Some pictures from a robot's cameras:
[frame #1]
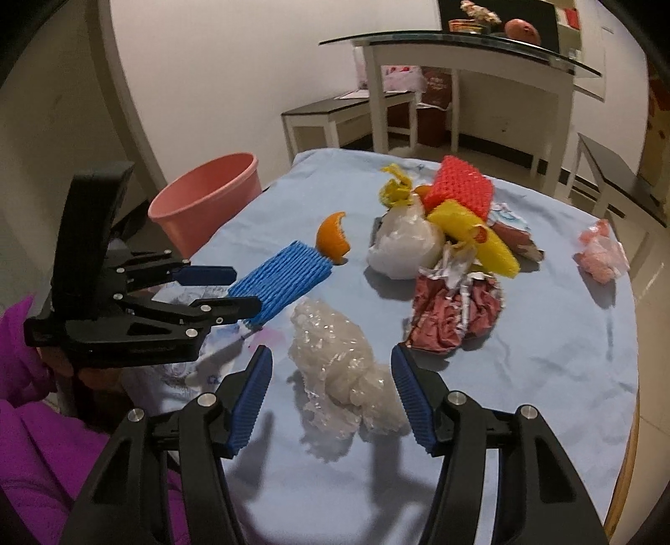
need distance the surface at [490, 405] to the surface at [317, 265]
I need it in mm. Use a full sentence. Taking depth into account, the surface at [490, 405] and the surface at [317, 265] are 179mm apart.
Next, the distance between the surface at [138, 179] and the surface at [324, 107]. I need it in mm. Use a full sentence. The surface at [138, 179] and the surface at [324, 107] are 1589mm apart.
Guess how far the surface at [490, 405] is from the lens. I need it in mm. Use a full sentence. The surface at [490, 405] lies at roughly 130mm from the camera.
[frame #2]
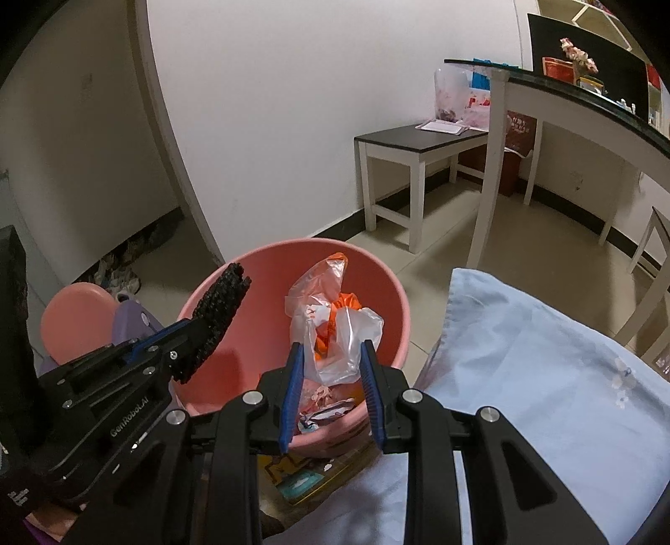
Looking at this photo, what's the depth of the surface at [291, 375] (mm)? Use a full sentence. In camera coordinates, the surface at [291, 375] has a depth of 91mm.
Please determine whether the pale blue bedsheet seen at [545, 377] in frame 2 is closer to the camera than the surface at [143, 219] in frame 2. Yes
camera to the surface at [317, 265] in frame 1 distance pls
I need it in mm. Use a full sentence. The distance from the camera to the surface at [317, 265] in frame 1 comes out to 230mm.
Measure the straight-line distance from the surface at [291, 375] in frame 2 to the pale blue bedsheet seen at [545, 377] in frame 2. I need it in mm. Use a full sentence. The distance of the surface at [291, 375] in frame 2 from the pale blue bedsheet seen at [545, 377] in frame 2 is about 217mm.
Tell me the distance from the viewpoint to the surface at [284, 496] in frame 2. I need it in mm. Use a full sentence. Along the camera's viewing axis, the surface at [284, 496] in frame 2 is 269mm out.
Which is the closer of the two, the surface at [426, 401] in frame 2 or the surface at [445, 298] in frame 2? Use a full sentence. Between the surface at [445, 298] in frame 2 and the surface at [426, 401] in frame 2, the nearer to the camera turns out to be the surface at [426, 401] in frame 2.
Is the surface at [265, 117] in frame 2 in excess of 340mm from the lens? Yes
